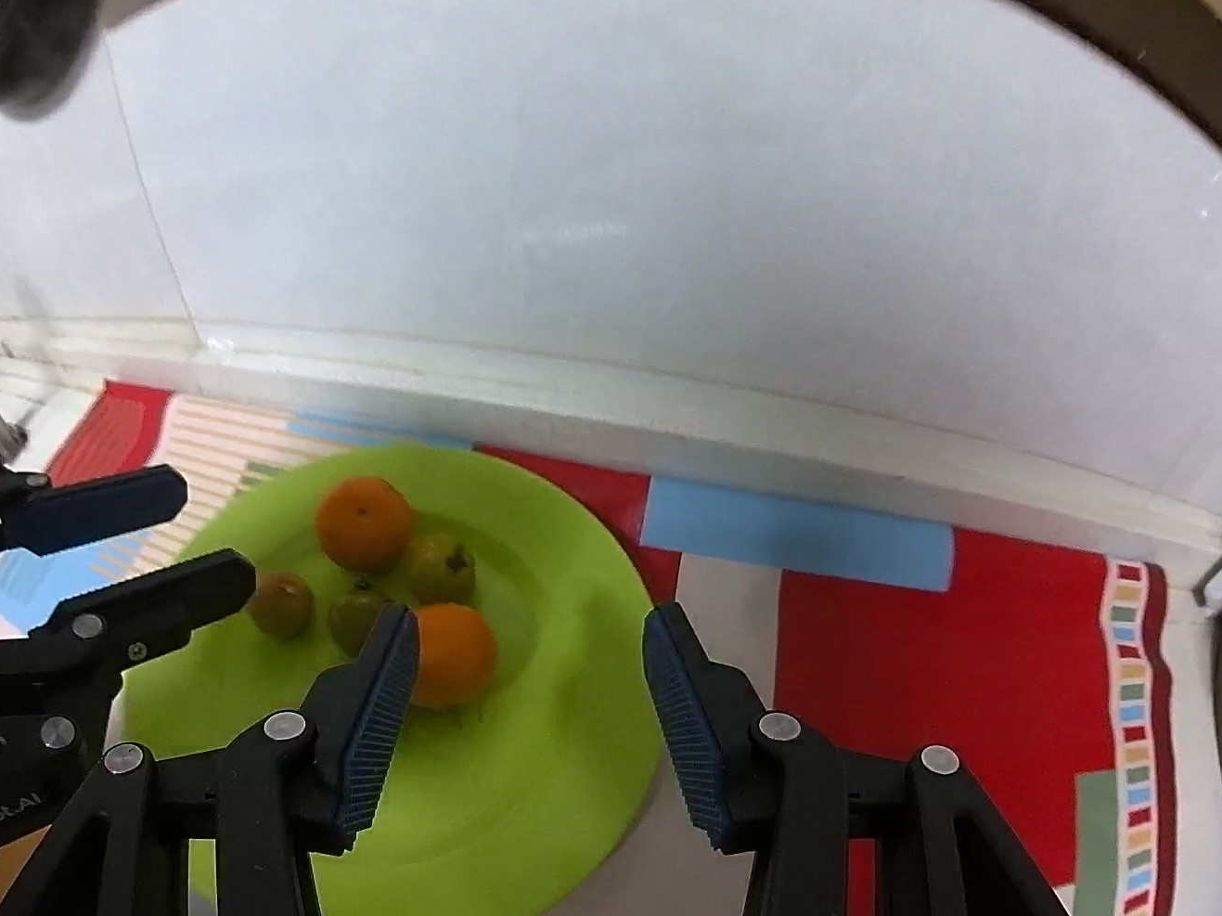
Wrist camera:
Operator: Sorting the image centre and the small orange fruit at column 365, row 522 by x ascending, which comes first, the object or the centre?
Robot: the object
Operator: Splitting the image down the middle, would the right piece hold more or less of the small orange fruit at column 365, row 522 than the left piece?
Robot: less
